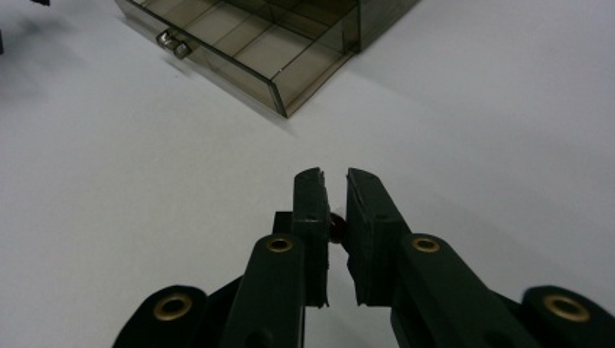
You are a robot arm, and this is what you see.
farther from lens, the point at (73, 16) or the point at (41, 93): point at (73, 16)
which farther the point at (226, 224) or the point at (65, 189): point at (65, 189)
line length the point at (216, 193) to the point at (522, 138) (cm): 16.9
